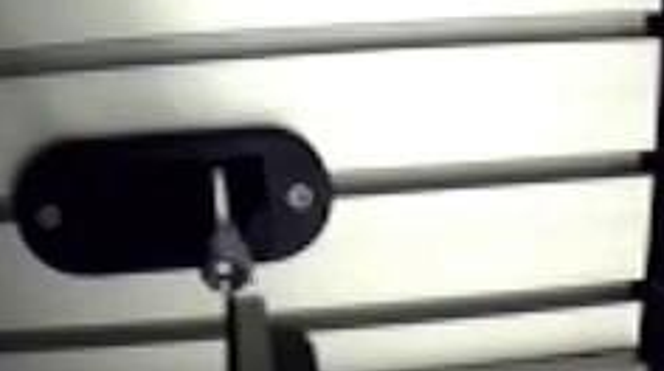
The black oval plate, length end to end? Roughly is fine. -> I'd put the black oval plate at 4 in.
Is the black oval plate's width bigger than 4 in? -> no
